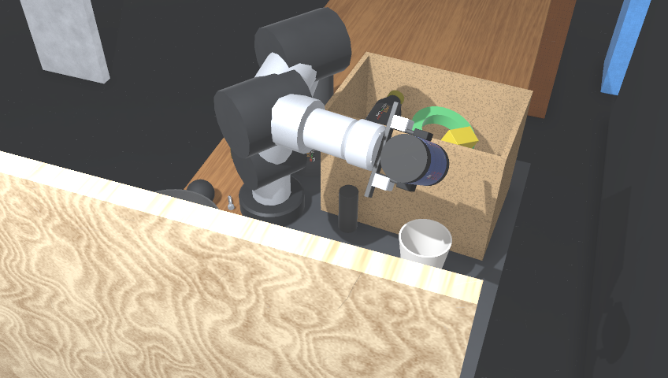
Looking at this photo, would you say the bottle at column 413, row 161 is nearer to the camera than the cup at column 424, row 242?
A) Yes
B) No
A) Yes
From where the camera stands, is the spot at pixel column 265, row 134 or the cylinder at column 348, row 208 closer?
A) the cylinder at column 348, row 208
B) the spot at pixel column 265, row 134
B) the spot at pixel column 265, row 134
distance camera the spot at pixel column 201, row 194
A) 47.6 inches
B) 32.4 inches
A) 47.6 inches
Say the depth of the spot at pixel column 465, row 235.
A) 68.9 inches
B) 106.7 inches
C) 44.6 inches
D) 28.8 inches
C) 44.6 inches
